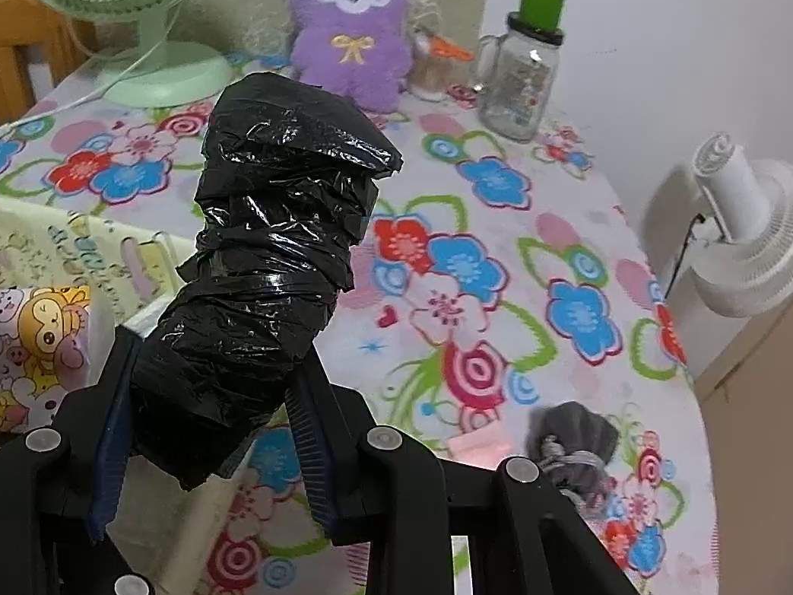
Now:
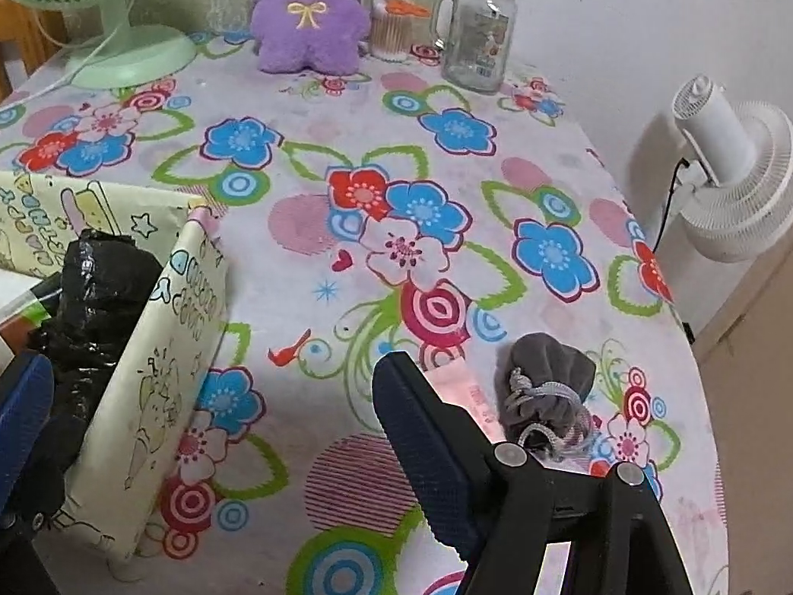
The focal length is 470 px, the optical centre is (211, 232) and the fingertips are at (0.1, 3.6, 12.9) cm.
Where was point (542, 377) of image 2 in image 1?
[574, 445]
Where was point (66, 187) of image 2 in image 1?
[128, 236]
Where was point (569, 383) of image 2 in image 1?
[596, 451]
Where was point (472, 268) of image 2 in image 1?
[508, 329]
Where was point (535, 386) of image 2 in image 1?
[567, 454]
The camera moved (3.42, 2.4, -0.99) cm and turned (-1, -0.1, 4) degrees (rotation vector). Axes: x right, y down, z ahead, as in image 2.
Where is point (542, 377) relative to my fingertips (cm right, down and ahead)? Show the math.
Same point in image 1: (574, 445)
Lens distortion: too large to triangulate
Depth ≈ 18.9 cm
Right of the camera ≈ 17.1 cm
Down from the camera ≈ 7.5 cm
Offset = (right, down, depth) - fingertips = (17.1, 7.5, 18.9) - (0.1, 3.6, 12.9) = (17.0, 3.9, 6.0) cm
Between the fingers? no
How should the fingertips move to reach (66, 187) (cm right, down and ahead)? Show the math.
Same point in image 1: (128, 236)
Lens distortion: too large to triangulate
Depth ≈ 23.3 cm
Right of the camera ≈ -7.4 cm
Down from the camera ≈ -2.3 cm
Offset = (right, down, depth) - fingertips = (-7.4, -2.3, 23.3) - (0.1, 3.6, 12.9) = (-7.5, -5.9, 10.4) cm
Between the fingers? no
